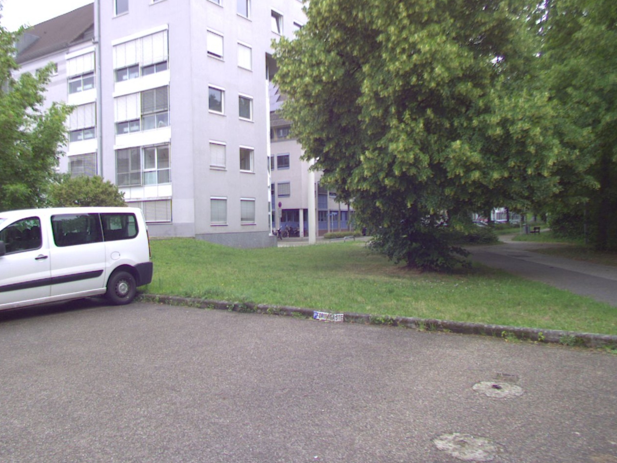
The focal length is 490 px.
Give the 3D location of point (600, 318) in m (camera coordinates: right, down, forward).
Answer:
(3.98, 1.16, 7.44)

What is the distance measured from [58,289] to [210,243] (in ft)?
60.2

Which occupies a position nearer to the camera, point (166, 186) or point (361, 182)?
point (361, 182)

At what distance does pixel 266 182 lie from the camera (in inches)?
1218

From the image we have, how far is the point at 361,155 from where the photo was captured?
451 inches

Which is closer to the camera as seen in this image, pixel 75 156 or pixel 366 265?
pixel 366 265

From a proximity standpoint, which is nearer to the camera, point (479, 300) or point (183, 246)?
point (479, 300)

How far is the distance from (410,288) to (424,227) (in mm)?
3099

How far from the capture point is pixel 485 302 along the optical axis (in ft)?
28.1

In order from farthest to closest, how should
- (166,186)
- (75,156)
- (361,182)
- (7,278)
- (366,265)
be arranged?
(75,156) > (166,186) > (366,265) > (361,182) > (7,278)

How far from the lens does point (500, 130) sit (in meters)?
10.9

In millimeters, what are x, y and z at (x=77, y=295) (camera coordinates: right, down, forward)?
(-4206, 1146, 8495)

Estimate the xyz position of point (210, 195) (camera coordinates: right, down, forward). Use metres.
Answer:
(-5.42, -1.93, 26.54)

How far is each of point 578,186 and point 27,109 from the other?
635 inches

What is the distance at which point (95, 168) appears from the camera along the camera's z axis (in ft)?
105

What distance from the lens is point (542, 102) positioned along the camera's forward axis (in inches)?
507

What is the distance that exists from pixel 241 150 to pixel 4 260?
22.5 metres

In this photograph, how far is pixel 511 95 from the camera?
491 inches

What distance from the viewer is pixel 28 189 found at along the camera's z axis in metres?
14.6

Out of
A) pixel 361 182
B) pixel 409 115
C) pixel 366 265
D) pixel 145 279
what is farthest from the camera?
pixel 366 265

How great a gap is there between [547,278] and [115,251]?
10.2 m

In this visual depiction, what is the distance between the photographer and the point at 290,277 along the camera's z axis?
12.9 m

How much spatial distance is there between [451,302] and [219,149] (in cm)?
2101
